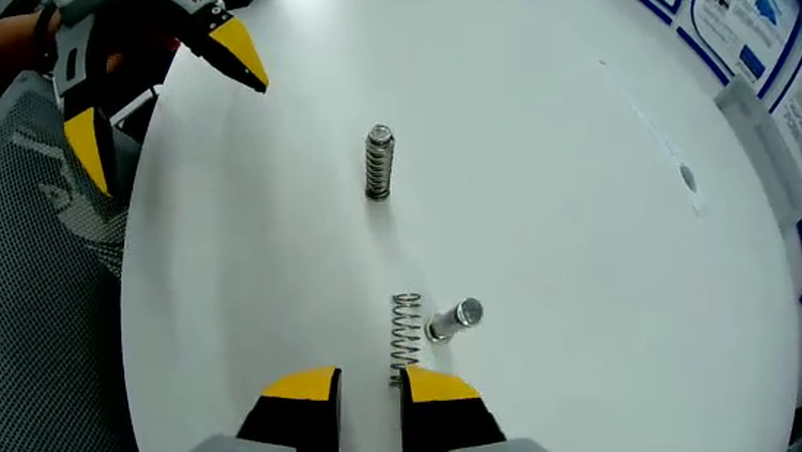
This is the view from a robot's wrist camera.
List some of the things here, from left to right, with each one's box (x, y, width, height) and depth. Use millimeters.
metal spring: [365, 124, 29, 76]; 152 mm
metal spring: [390, 293, 32, 93]; 165 mm
silver metal pin: [425, 297, 59, 45]; 112 mm

